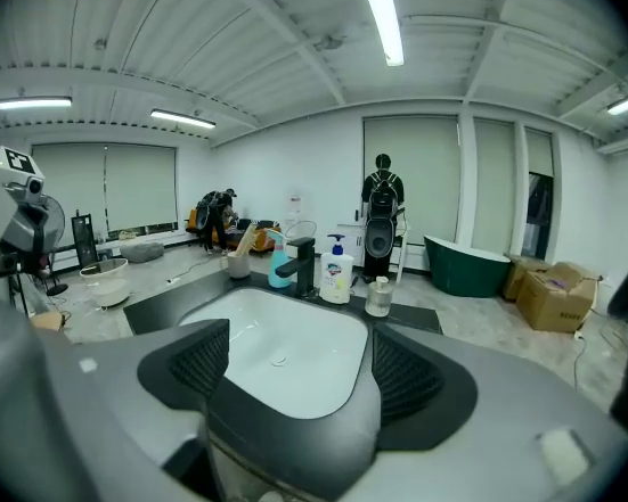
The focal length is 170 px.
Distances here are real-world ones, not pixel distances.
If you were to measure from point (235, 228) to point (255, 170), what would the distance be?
1.563 m

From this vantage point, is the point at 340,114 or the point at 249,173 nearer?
the point at 340,114

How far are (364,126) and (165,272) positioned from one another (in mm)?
4235

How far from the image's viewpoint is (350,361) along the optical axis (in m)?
0.313

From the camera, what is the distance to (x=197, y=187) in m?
4.004

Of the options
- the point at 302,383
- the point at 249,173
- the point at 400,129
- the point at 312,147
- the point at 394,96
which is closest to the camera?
the point at 302,383

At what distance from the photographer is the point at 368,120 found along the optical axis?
254.0 centimetres

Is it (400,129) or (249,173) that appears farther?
(249,173)

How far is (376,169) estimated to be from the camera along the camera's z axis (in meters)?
2.706

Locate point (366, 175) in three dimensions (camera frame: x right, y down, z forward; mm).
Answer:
(928, -1304, 2798)

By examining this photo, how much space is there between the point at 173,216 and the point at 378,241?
4.859m

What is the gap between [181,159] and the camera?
3427 mm

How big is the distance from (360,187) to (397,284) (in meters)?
1.663

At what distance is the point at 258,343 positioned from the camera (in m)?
0.354

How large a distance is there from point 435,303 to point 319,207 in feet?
7.817

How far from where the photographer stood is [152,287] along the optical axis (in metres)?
1.771

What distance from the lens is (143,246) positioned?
2.457m

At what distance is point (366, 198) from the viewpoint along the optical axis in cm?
213.0

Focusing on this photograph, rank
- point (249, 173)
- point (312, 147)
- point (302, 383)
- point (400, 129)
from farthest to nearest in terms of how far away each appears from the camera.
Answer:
point (249, 173), point (312, 147), point (400, 129), point (302, 383)

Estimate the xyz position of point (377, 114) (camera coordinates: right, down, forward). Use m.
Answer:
(1.128, -2.315, 2.374)

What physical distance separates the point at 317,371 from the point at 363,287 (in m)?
2.039

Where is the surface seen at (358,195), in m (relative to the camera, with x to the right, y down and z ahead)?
(0.767, -0.949, 2.819)

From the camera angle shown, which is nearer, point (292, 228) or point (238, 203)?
point (292, 228)
